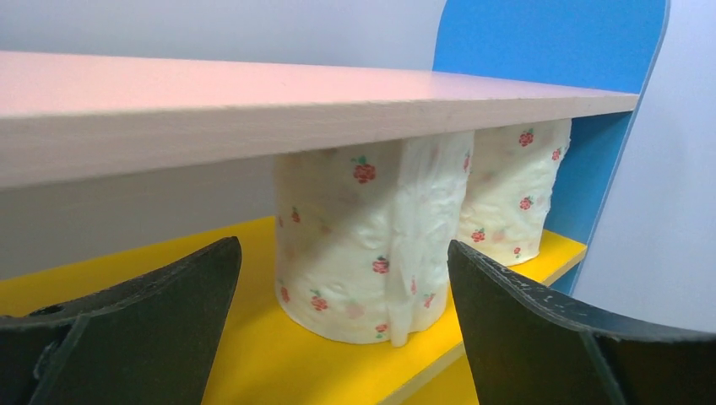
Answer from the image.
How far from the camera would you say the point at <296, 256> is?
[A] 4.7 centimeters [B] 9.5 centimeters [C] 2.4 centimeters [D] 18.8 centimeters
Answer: [D] 18.8 centimeters
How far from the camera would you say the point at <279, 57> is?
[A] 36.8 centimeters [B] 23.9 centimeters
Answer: [A] 36.8 centimeters
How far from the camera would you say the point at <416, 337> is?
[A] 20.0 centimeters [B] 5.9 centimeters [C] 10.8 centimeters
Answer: [A] 20.0 centimeters
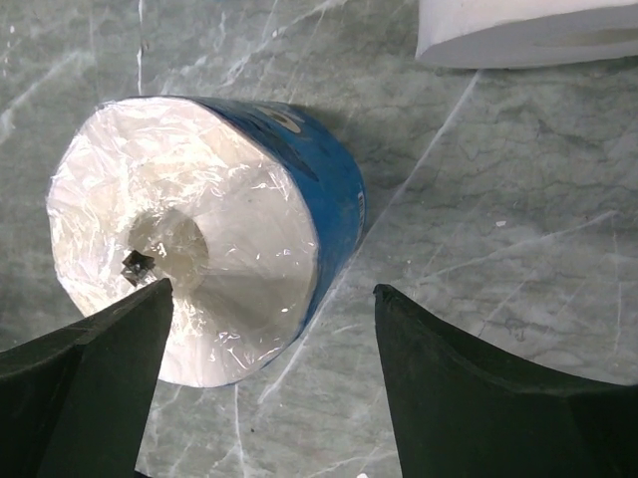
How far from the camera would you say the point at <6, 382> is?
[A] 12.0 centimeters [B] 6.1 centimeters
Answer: [B] 6.1 centimeters
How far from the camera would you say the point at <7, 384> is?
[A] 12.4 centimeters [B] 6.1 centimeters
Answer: [B] 6.1 centimeters
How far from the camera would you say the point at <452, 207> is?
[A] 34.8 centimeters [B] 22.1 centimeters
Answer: [B] 22.1 centimeters
